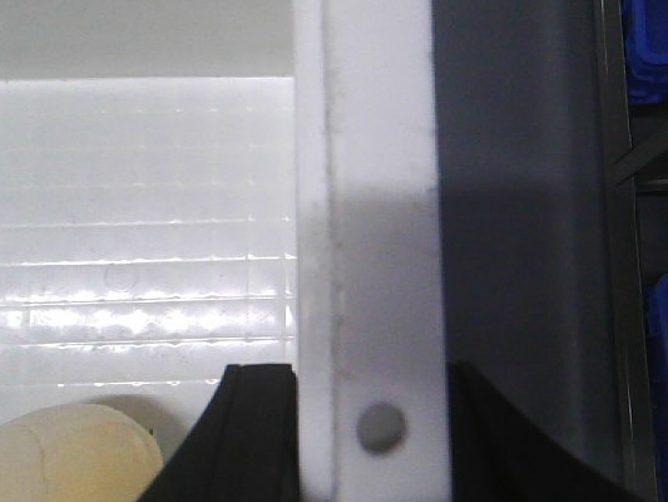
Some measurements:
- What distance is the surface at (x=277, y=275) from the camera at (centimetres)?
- 30.0 cm
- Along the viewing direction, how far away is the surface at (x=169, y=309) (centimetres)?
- 30.2 cm
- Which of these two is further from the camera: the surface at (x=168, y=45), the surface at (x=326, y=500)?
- the surface at (x=168, y=45)
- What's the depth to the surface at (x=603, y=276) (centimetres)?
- 102.9 cm
